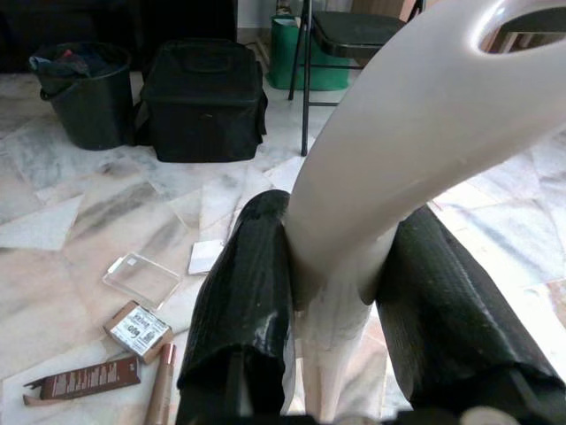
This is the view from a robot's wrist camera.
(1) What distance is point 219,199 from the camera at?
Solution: approx. 108.0 cm
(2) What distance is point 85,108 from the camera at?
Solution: approx. 106.7 cm
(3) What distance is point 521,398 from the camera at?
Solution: approx. 6.7 cm
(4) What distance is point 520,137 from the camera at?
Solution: approx. 6.9 cm
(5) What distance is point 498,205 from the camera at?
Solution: approx. 118.8 cm
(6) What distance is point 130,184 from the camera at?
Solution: approx. 108.9 cm
